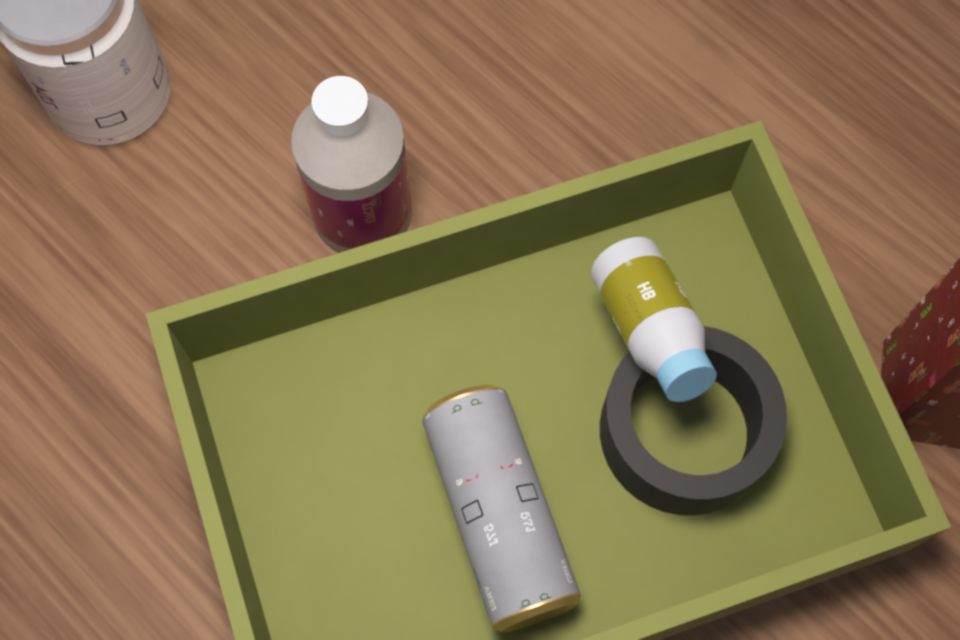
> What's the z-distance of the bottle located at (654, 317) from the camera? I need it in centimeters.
71.8 cm.
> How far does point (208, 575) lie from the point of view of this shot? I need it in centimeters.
76.6 cm.
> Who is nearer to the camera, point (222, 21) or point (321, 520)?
Point (321, 520).
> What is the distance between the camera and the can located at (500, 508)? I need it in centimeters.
72.3 cm.
